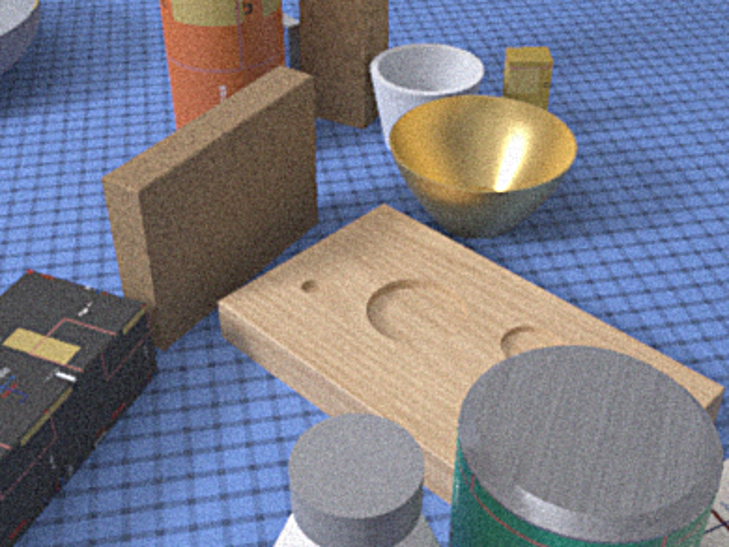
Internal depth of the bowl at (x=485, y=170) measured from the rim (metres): 0.043
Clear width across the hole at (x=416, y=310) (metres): 0.045
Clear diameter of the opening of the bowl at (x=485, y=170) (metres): 0.092
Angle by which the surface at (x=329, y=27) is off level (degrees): 90
